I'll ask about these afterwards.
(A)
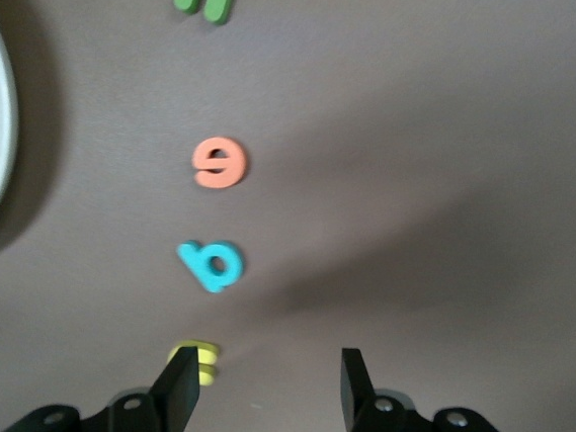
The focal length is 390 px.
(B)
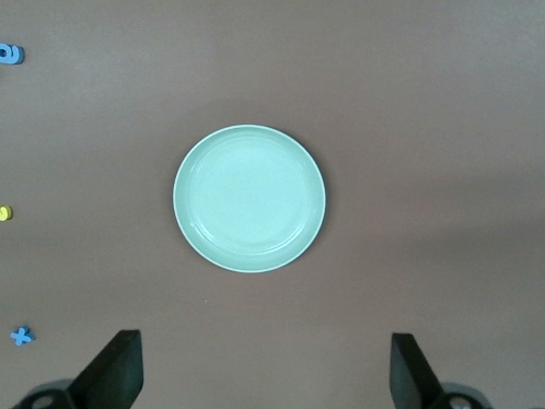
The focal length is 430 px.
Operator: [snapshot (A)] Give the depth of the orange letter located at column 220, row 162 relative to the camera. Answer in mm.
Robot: 199 mm
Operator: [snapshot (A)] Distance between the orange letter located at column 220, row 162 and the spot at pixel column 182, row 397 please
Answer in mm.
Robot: 110 mm
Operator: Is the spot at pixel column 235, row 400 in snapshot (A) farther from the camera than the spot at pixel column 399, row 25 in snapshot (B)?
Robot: no
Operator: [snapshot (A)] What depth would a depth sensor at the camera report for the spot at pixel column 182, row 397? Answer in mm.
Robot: 136 mm
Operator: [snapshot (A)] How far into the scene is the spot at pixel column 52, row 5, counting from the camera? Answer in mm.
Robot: 195 mm
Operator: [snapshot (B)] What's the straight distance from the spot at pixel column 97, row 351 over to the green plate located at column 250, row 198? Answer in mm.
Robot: 333 mm
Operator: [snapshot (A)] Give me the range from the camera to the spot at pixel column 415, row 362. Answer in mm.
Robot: 226 mm
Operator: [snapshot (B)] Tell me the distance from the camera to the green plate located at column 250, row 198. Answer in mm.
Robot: 578 mm
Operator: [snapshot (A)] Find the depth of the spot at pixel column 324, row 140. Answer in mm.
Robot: 203 mm
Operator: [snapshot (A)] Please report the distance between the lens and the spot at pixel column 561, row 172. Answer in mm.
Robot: 201 mm
